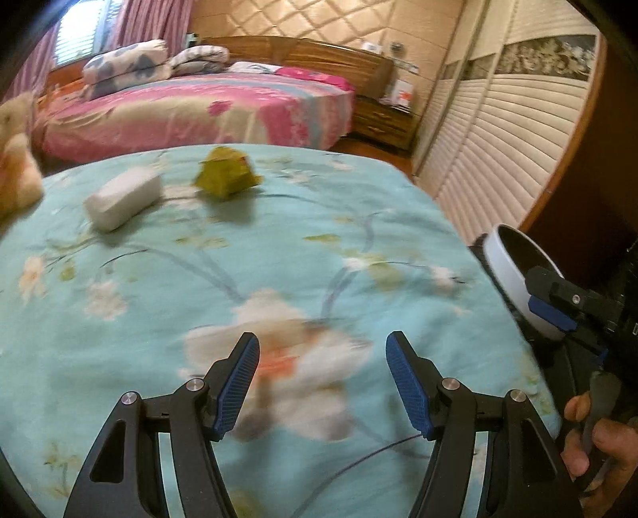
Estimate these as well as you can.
sensor-to-teal flowered bed cover @ 279,247 distance	211 millimeters
camera range to the pink bed @ 191,107	502 millimeters
depth reading for the white tissue pack @ 121,197	167 millimeters
Euclidean distance the white tissue pack @ 121,197 to the teal flowered bed cover @ 279,247	162 millimeters
nearer of the surface at 225,473 and the bin @ 506,275	the surface at 225,473
which nearer the crumpled yellow-green wrapper @ 225,175 or the surface at 445,110	the crumpled yellow-green wrapper @ 225,175
